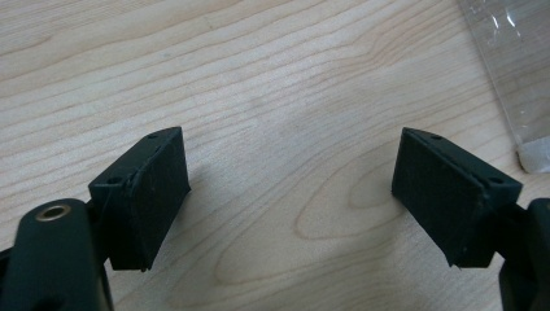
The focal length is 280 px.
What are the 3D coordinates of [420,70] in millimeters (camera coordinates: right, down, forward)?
(65, -38, 126)

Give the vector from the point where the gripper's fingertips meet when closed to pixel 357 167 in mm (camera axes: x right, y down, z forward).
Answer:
(26, 9, -2)

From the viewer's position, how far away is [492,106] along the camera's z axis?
11.8cm

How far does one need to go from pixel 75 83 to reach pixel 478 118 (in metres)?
0.170

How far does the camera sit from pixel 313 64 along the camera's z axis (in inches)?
4.96

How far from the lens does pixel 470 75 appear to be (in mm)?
125

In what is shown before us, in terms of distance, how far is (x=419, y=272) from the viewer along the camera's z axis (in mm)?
91

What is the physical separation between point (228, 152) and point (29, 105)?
0.085 meters

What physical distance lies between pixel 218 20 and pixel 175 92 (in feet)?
0.149

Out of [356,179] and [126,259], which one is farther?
[356,179]

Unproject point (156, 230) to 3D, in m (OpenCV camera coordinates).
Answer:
(-0.031, 0.020, 0.074)

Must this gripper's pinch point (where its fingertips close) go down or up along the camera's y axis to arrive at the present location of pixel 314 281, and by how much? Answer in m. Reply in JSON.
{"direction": "down", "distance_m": 0.045}

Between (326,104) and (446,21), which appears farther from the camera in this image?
(446,21)

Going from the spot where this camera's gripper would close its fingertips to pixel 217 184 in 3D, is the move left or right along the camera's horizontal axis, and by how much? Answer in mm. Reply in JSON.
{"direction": "left", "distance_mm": 26}

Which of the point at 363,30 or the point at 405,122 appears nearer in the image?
the point at 405,122

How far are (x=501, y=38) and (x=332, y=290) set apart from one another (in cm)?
14.3

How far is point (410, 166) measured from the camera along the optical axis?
84mm

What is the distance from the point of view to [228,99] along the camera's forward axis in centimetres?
11.7

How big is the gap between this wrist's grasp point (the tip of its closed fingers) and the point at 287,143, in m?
0.002

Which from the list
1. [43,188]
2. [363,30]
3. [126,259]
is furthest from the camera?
[363,30]

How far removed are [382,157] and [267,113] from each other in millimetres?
48

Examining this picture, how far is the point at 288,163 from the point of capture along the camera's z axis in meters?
0.106

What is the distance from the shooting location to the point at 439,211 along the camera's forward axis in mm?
73

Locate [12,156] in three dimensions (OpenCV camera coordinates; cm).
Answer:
(-9.9, 0.0, 10.5)

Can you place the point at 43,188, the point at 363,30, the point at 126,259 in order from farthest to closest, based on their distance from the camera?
the point at 363,30, the point at 43,188, the point at 126,259

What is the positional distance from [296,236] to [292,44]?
8.6cm

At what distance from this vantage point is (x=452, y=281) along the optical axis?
90mm
